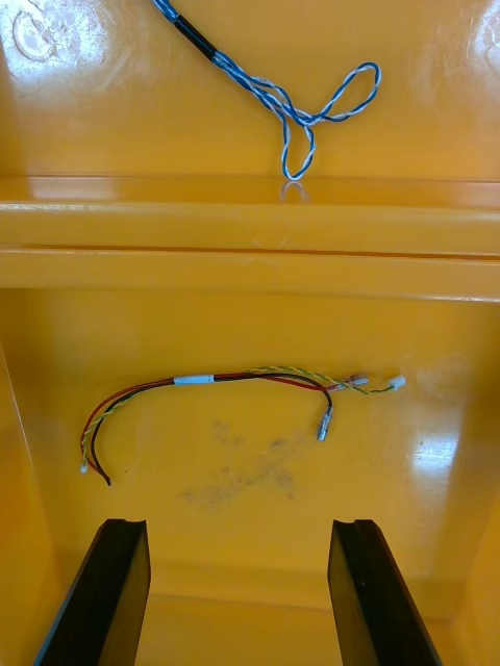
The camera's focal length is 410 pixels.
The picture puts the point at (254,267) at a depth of 0.139 m.
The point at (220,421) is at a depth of 0.243 m.
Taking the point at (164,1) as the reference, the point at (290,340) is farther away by 0.059 m.
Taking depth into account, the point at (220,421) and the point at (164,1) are 0.202 m apart.
